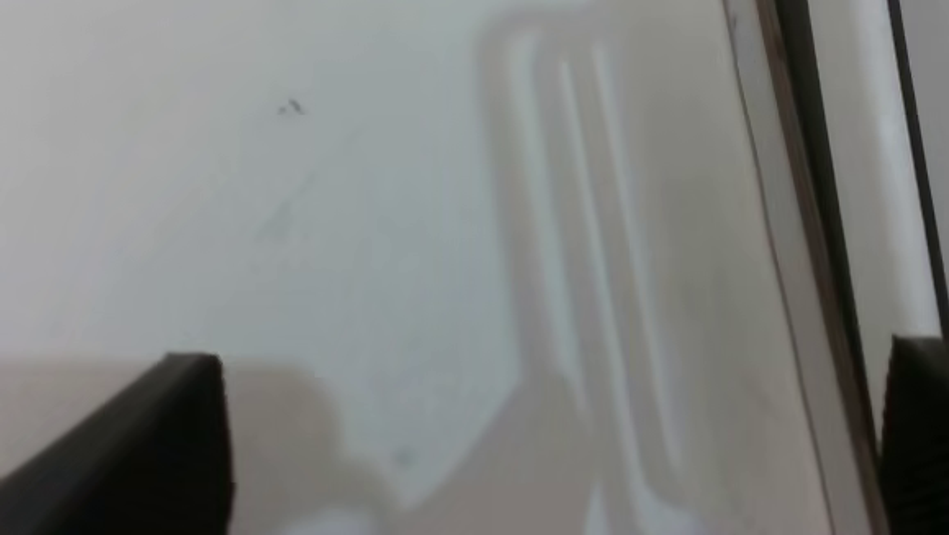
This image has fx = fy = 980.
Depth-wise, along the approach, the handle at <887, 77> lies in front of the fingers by 2 cm.
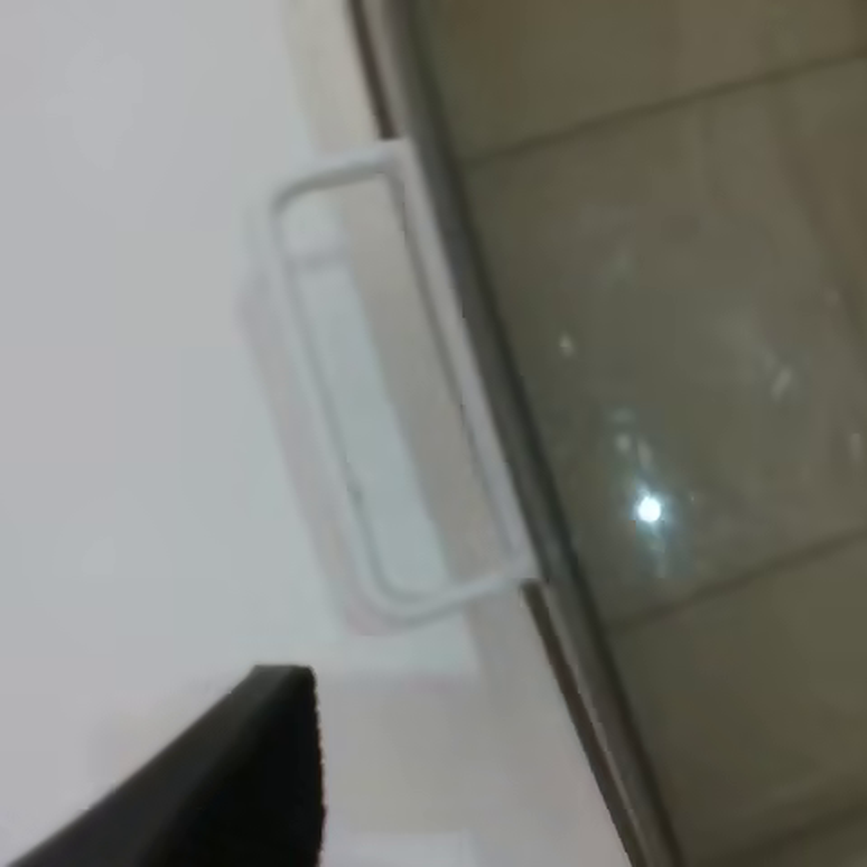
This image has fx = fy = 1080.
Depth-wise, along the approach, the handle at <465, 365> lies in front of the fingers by 16 cm.
